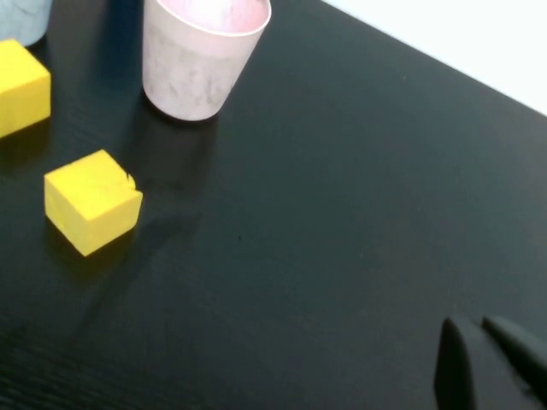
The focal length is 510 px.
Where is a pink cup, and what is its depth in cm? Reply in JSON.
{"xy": [200, 42], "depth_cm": 31.9}
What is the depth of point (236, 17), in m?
0.372
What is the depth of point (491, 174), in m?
0.480
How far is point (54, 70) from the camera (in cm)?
36.6
